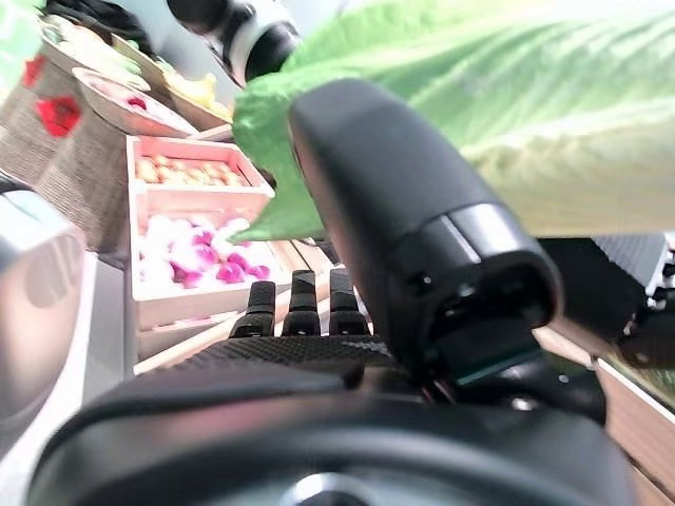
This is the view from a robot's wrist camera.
Tell me how far into the scene the spot at (x=597, y=283) sits, measured from the camera.
A) 24.6 centimetres
B) 15.8 centimetres
C) 38.0 centimetres

B) 15.8 centimetres

Let me know the depth of the spot at (x=234, y=297).
A) 107.1 centimetres
B) 56.8 centimetres

B) 56.8 centimetres

How far from the camera would you say the spot at (x=600, y=259) is?
A) 16.0 centimetres
B) 28.5 centimetres

A) 16.0 centimetres

From the camera's point of view, is the spot at (x=565, y=327) more than 41 centimetres away?
A) No
B) Yes

A) No

Would you say the spot at (x=610, y=367) sits under 10 centimetres away from the camera?
A) Yes
B) No

B) No

Depth of the spot at (x=569, y=306) from the viewer?
A) 9.6 centimetres
B) 16.4 centimetres

B) 16.4 centimetres

What is the depth value of the spot at (x=192, y=295)?
A) 51.5 centimetres
B) 23.5 centimetres

A) 51.5 centimetres

